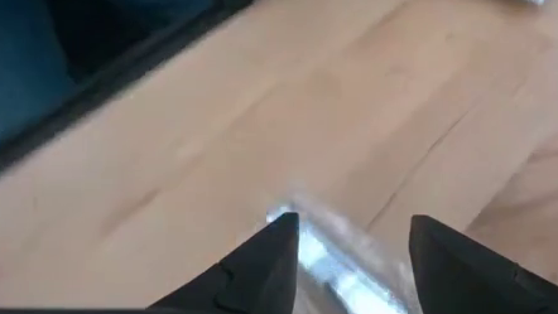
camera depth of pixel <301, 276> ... 0.139 m.
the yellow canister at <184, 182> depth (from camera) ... No yellow canister in view.
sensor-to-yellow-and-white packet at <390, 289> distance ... Not in this picture.
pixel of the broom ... No broom visible.
